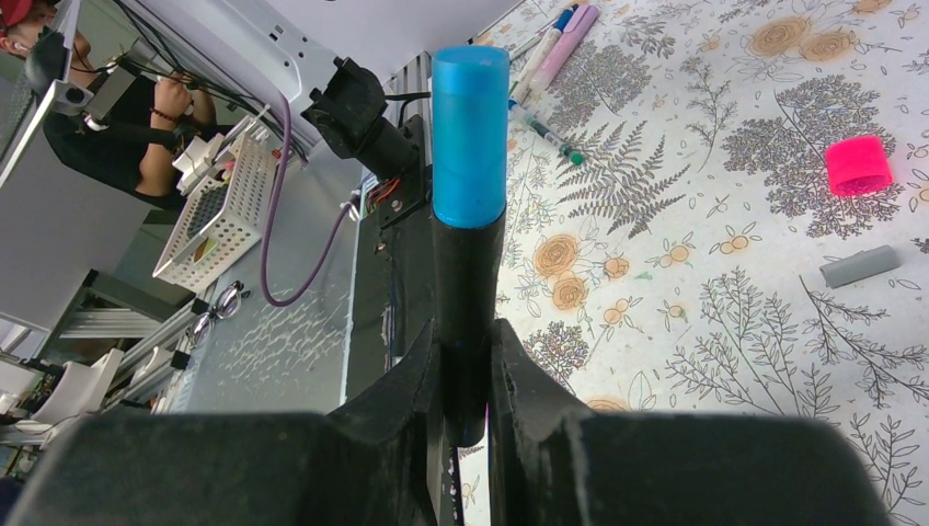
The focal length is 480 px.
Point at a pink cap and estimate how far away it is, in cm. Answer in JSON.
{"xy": [858, 166], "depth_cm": 26.1}
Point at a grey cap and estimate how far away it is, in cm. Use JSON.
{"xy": [859, 266], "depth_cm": 24.4}
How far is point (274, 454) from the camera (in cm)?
3.2
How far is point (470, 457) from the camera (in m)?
0.336
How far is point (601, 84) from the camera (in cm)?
46.4
